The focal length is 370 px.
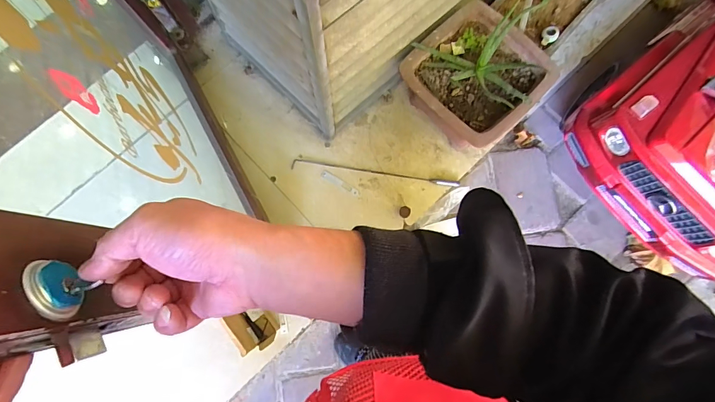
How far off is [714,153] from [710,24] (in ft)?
1.46

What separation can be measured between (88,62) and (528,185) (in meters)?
1.34

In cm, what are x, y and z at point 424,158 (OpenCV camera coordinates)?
(22.4, -14.2, 122.9)

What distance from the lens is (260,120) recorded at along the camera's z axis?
127.9 cm

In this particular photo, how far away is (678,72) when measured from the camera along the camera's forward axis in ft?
3.31

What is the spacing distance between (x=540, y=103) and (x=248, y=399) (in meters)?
1.57

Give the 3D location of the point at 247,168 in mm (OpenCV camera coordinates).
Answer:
(-365, -108, 1222)

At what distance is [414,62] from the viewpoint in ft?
3.48

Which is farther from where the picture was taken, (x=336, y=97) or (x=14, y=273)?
(x=336, y=97)

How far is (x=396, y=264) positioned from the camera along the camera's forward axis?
0.22 m

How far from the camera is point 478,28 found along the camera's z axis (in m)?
1.11

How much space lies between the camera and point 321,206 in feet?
3.89

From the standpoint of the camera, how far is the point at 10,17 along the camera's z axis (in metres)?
0.39

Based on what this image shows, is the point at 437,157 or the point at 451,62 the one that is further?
the point at 437,157

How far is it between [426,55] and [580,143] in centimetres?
56.8

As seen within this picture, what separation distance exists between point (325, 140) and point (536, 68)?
67.3 cm

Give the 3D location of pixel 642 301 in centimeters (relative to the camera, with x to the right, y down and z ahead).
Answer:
(16.0, 5.6, 20.7)

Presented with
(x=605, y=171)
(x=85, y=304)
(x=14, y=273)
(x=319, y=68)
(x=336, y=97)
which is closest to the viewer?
(x=14, y=273)

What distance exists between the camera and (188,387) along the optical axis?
1162 mm

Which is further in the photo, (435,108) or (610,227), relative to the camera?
(610,227)

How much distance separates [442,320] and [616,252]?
5.088 feet

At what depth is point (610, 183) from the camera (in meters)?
1.11

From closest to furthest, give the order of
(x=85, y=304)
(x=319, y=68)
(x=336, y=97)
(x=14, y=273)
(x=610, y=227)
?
1. (x=14, y=273)
2. (x=85, y=304)
3. (x=319, y=68)
4. (x=336, y=97)
5. (x=610, y=227)
